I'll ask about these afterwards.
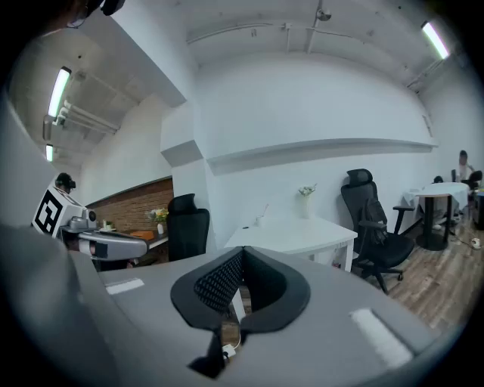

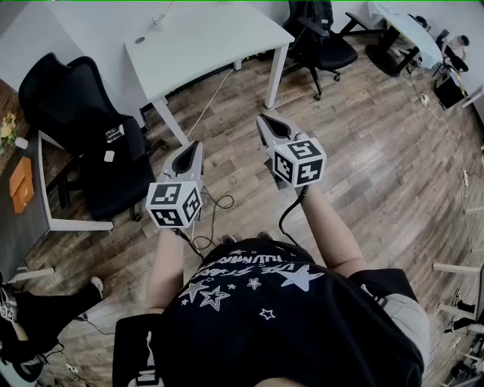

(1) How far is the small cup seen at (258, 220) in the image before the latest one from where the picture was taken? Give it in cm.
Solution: 103.6 centimetres
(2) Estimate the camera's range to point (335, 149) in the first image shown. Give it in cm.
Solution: 103.8 centimetres
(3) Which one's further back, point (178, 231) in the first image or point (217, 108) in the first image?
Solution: Point (217, 108) in the first image
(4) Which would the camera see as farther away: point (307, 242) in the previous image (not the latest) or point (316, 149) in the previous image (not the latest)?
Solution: Point (316, 149) in the previous image (not the latest)
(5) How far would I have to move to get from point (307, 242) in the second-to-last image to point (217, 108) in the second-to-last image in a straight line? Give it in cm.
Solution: 146.3 centimetres
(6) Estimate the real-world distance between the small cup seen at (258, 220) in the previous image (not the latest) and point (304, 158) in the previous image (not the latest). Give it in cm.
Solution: 78.7 centimetres
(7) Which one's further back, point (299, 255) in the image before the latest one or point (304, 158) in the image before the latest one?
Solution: Point (304, 158) in the image before the latest one
